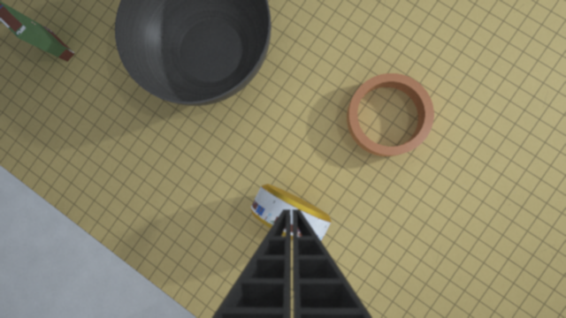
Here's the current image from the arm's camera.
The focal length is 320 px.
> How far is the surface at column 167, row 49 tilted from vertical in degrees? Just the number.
51
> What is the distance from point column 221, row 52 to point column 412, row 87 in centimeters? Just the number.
23.7
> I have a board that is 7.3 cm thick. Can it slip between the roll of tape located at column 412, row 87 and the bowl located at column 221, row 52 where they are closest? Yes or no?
yes
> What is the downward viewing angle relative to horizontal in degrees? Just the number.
84
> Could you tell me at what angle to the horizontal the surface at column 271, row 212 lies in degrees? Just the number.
24
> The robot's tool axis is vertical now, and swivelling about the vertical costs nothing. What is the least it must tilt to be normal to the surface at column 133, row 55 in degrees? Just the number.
72
